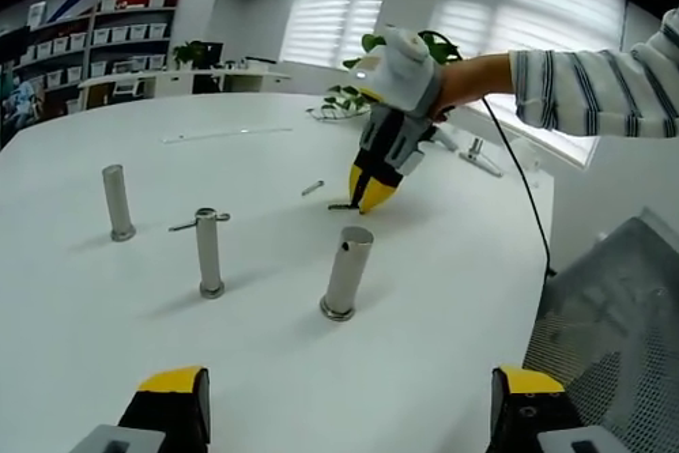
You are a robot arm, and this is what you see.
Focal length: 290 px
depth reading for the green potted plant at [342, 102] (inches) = 33.2
